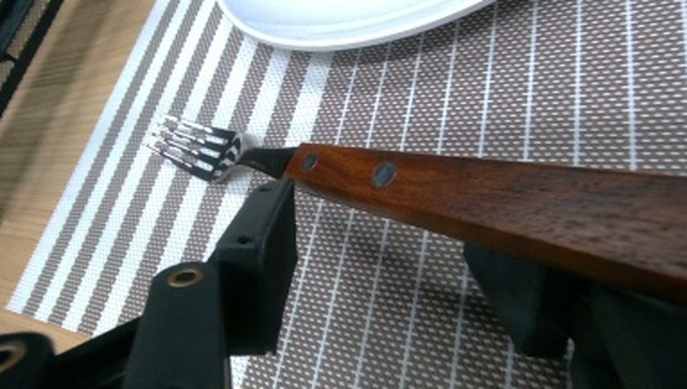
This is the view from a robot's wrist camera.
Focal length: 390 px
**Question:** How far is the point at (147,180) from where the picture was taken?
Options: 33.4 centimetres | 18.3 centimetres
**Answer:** 18.3 centimetres

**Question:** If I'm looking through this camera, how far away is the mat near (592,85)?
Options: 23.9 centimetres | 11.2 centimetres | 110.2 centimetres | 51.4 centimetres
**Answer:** 11.2 centimetres

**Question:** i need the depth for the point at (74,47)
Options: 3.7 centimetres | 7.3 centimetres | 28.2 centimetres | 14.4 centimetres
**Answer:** 28.2 centimetres

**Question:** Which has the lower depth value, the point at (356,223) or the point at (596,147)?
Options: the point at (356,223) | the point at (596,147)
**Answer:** the point at (596,147)

